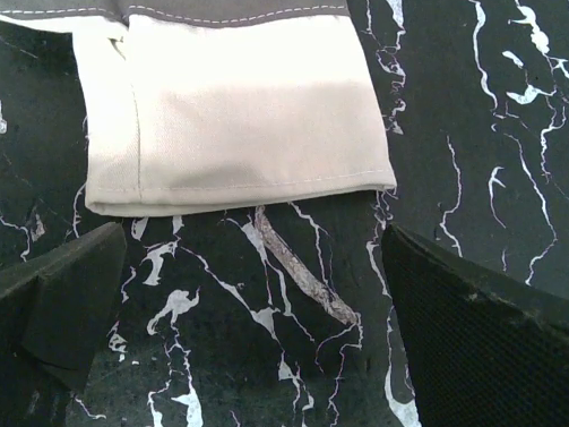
Tell me the sideways distance I'd have to cover to line up with the glove. left by 12 millimetres
How far to go forward till I'm level with the glove? about 71 millimetres
